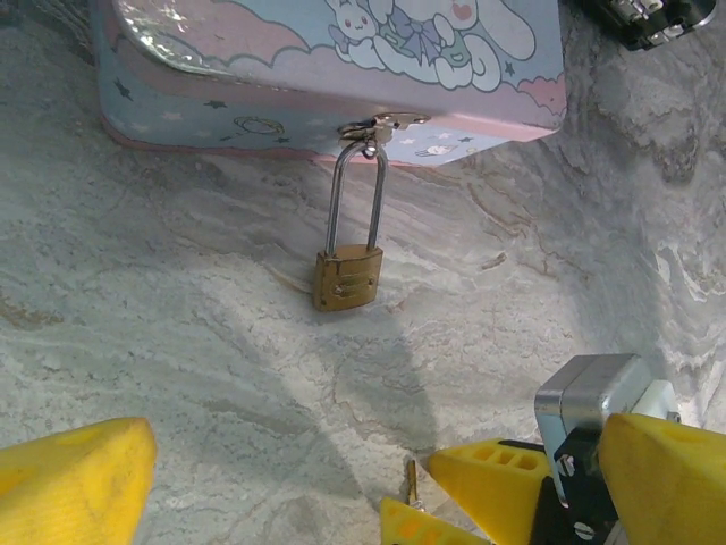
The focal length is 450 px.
### What's the as-the-crow-flies distance from the spot at (129, 437) to the spot at (48, 430) (cm)?
8.6

### table visible? (Y/N)
Y.

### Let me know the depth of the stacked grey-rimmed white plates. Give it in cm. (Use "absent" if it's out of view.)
absent

### what is distance of the tin at (227, 108) to the camera
Give it in cm. (Use "absent" if it's out of view.)
13.2

